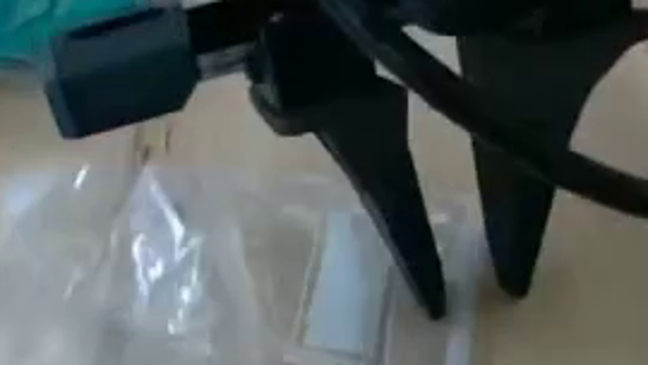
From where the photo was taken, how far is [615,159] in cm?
25.4

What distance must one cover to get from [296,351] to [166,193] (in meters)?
0.078

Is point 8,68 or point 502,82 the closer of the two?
point 502,82

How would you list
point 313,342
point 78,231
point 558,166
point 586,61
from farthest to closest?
point 78,231 > point 313,342 > point 586,61 > point 558,166

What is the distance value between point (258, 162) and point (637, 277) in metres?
0.123

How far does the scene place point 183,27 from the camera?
0.547 feet

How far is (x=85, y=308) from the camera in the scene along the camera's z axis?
23.1cm

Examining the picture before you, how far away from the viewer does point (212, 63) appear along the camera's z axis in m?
0.179

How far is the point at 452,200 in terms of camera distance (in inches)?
9.79

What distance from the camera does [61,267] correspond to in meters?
0.243

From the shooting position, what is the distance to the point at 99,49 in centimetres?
16.2

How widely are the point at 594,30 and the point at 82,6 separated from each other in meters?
0.191

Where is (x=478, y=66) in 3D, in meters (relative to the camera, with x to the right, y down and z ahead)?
(0.036, -0.027, 0.194)

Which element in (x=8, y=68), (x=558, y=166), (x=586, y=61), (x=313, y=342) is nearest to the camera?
(x=558, y=166)

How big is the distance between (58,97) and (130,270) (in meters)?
0.091

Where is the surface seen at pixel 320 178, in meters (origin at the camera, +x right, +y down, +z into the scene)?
(-0.002, -0.001, 0.260)

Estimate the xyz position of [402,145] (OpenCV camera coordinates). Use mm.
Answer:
(18, -9, 196)

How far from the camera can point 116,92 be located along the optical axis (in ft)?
0.534

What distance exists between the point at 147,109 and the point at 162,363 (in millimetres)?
84

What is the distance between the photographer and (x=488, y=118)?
0.152m

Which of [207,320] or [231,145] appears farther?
[231,145]

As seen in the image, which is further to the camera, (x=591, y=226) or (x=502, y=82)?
(x=591, y=226)
